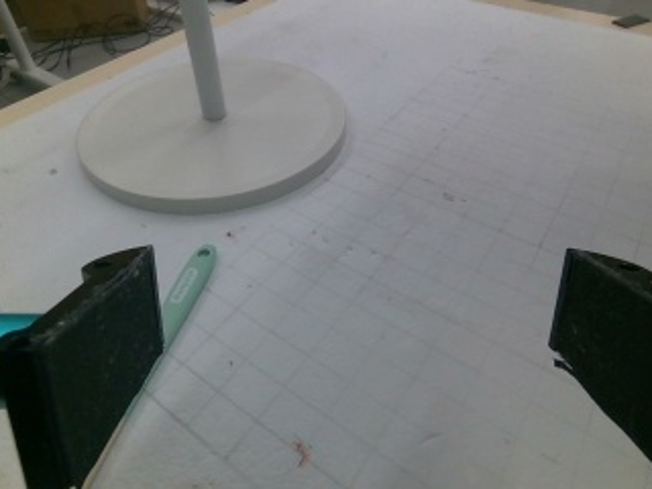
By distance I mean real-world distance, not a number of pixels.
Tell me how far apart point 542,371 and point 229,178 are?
0.703ft

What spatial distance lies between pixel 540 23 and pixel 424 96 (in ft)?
0.786

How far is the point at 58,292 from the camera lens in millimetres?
241

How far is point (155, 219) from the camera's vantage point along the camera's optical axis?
28.2 cm

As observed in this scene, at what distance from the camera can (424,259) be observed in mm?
260

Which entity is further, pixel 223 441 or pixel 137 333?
pixel 223 441

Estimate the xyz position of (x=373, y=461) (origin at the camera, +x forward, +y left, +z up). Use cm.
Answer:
(18.3, -2.0, -9.0)

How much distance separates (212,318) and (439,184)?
0.584 feet

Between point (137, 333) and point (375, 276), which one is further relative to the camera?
point (375, 276)

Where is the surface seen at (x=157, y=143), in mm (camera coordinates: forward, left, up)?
(322, 124, 74)

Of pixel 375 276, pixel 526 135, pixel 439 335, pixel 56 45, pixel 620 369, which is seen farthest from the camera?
pixel 56 45

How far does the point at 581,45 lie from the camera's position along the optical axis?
472 mm

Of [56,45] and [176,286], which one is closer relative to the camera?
[176,286]

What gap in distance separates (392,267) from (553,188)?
13.8 cm

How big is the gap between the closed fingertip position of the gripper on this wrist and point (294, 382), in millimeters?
111

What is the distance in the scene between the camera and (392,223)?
0.282 m

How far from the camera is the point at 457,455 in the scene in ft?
0.608

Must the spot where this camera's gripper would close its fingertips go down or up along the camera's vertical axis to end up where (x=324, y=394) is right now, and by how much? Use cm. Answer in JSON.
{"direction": "down", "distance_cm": 6.1}

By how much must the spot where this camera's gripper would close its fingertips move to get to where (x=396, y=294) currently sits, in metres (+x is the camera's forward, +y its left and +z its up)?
(0.129, -0.032, -0.020)

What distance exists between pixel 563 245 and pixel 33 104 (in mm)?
441

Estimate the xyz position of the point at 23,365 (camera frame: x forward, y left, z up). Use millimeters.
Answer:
(58, 41, -16)

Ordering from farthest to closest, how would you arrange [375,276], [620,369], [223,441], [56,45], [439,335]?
[56,45] → [375,276] → [439,335] → [223,441] → [620,369]

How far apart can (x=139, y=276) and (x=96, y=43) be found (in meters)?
2.258

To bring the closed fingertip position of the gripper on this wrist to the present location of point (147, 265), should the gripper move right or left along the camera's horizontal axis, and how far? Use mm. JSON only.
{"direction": "left", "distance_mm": 43}

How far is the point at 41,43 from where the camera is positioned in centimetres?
192.1

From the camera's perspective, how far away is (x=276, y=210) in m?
0.289

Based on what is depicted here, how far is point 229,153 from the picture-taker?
0.313 m
